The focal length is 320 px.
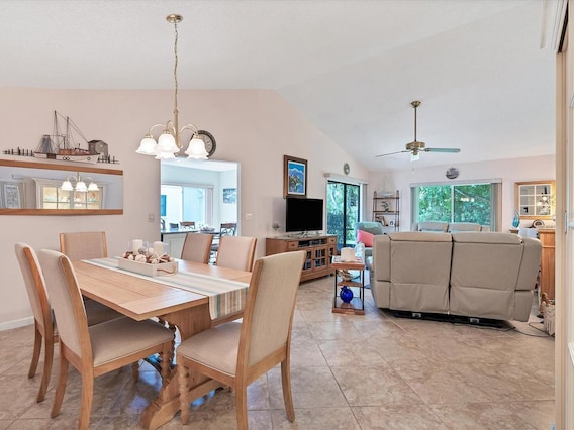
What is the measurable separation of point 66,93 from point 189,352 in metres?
3.24

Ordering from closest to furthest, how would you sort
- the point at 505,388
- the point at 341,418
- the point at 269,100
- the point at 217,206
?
the point at 341,418 → the point at 505,388 → the point at 269,100 → the point at 217,206

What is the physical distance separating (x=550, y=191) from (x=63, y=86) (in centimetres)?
829

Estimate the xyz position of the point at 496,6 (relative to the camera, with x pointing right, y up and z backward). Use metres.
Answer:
(1.98, 1.97, -3.09)

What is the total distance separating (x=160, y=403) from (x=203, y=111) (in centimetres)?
367

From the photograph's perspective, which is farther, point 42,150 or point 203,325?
point 42,150

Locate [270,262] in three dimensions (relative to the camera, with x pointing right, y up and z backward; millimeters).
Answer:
(-78, -219, -1445)

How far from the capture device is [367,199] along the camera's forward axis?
8.48 m

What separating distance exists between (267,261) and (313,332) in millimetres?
1975

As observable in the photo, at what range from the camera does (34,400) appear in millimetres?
1916

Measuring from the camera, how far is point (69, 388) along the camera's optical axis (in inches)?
81.6

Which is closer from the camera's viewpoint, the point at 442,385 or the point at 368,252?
the point at 442,385

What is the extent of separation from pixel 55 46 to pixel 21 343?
257cm

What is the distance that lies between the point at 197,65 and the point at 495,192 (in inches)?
265

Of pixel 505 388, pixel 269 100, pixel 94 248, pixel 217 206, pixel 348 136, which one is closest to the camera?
pixel 505 388

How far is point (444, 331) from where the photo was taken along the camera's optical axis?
320cm

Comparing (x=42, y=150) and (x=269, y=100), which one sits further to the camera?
(x=269, y=100)

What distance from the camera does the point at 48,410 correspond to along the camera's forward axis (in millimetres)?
1828

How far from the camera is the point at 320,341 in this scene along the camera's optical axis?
9.55ft

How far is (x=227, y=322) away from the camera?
2.21 m

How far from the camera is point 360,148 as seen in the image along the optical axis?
711 cm

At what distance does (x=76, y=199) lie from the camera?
11.2 ft

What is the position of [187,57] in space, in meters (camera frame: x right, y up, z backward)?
(-0.99, 1.56, -3.10)
